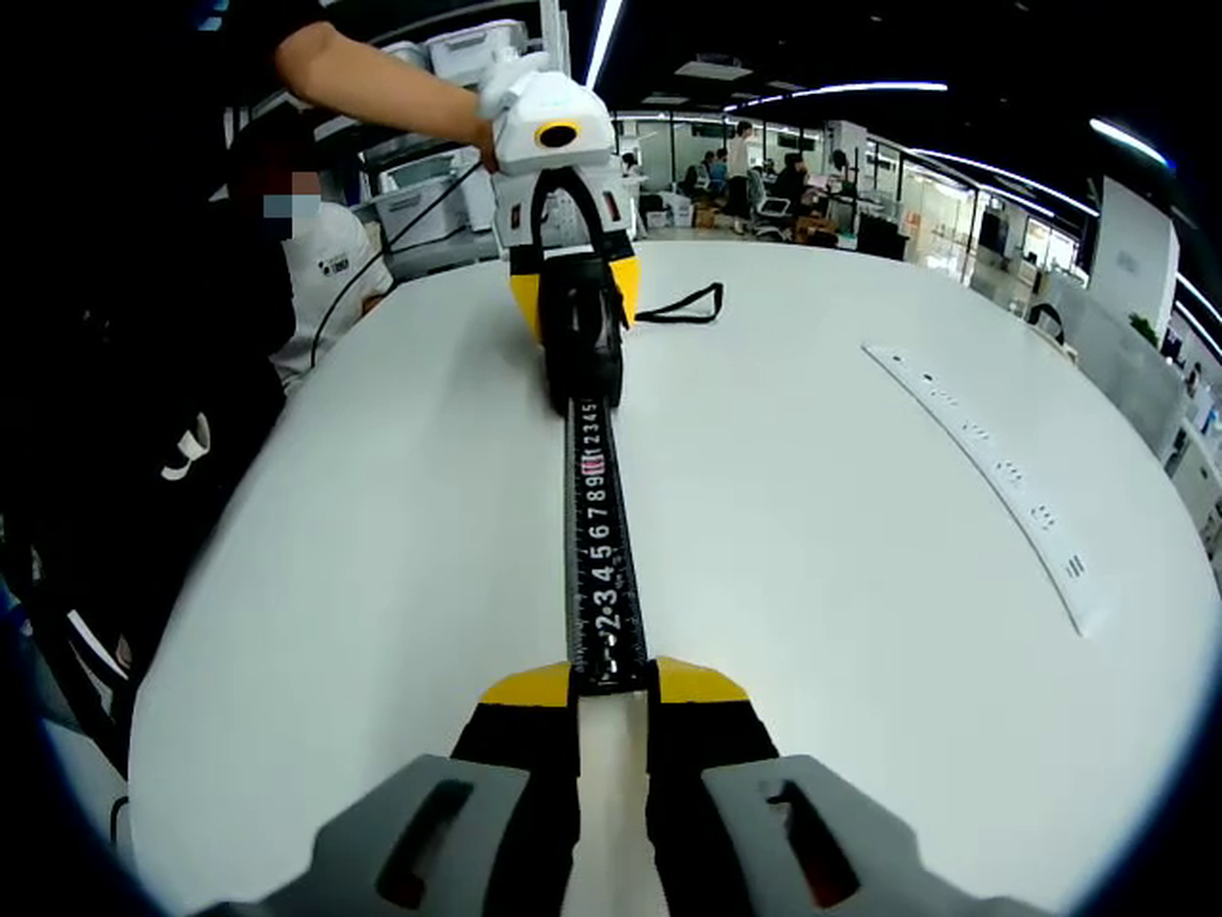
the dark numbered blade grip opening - 2.3 centimetres
